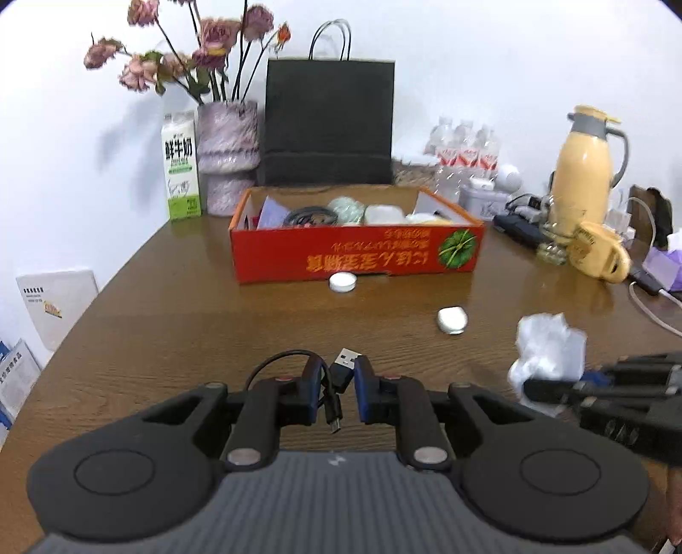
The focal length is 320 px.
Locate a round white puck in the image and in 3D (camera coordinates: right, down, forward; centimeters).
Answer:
[342, 282], at (0.4, -0.3, 37.1)

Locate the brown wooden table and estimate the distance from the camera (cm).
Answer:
(179,323), 30.7 cm

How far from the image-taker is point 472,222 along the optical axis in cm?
42.0

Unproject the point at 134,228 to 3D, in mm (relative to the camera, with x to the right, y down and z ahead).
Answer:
(-544, -149, 709)

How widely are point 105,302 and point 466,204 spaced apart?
72.3cm

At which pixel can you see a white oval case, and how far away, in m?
(452, 320), 0.304 m

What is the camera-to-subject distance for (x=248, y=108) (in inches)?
21.01

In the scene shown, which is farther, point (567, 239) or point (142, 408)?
point (567, 239)

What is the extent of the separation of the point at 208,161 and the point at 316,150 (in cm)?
21.7

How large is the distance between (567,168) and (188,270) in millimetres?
722

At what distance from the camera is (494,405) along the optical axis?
80mm

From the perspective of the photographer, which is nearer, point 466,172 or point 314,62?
point 314,62

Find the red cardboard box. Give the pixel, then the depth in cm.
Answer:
[358, 252], 37.8 cm

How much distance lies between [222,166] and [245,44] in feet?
0.824

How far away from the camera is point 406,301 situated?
0.357m

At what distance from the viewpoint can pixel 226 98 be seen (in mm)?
513

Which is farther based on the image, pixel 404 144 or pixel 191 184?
pixel 404 144

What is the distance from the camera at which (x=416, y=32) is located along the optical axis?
0.556 metres

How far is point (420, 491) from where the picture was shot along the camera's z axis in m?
0.048

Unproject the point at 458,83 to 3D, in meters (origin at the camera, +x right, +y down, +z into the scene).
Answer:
(0.293, -0.493, 0.626)

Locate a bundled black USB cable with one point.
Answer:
(330,385)

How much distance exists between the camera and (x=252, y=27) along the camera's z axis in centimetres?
39.6

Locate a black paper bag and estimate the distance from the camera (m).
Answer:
[328,124], 0.564 m
